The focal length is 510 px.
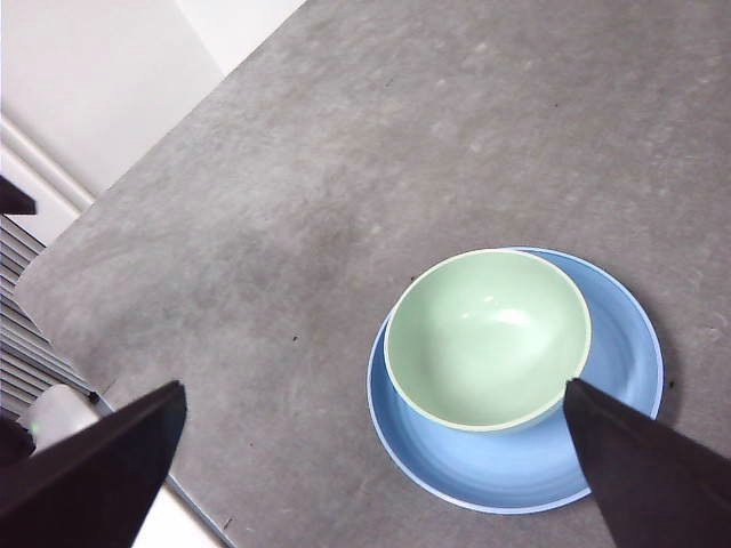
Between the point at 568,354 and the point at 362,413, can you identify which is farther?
the point at 362,413

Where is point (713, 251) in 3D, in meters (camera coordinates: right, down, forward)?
(0.246, -0.015, 0.376)

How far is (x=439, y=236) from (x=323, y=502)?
0.810 ft

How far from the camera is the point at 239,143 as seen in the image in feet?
2.35

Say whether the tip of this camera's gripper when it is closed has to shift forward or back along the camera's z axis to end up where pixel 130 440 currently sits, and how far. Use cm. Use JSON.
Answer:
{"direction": "back", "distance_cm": 2.4}

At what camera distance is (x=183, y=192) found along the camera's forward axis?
2.283ft

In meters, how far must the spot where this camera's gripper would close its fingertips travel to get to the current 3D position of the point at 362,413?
0.29

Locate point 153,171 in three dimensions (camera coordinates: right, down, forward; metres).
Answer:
(-0.324, -0.148, 0.759)

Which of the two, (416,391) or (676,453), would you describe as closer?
(676,453)

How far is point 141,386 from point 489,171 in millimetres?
402

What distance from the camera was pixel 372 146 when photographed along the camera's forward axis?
0.60 meters

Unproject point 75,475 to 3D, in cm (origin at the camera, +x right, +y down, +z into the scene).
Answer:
(-4.9, 3.3, 8.4)

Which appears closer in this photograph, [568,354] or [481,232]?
[568,354]

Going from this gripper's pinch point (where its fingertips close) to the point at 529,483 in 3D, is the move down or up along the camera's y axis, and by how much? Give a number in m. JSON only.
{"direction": "down", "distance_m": 0.103}

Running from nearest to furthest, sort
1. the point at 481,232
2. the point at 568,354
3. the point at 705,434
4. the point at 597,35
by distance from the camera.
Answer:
the point at 705,434 < the point at 568,354 < the point at 481,232 < the point at 597,35

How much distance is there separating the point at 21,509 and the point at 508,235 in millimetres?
421

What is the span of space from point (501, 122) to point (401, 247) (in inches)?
7.04

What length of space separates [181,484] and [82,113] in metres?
1.20

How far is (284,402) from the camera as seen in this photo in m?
0.44

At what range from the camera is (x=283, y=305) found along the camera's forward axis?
1.649 feet

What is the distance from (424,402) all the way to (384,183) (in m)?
0.28

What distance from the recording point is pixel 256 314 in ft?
1.67

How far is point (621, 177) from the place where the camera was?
0.44 m

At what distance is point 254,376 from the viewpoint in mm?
464

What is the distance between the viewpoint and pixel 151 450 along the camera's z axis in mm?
107

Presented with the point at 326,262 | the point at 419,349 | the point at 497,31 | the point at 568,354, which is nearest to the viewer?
the point at 568,354

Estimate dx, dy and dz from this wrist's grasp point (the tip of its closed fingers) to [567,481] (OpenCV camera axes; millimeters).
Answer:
(116, 97, 191)
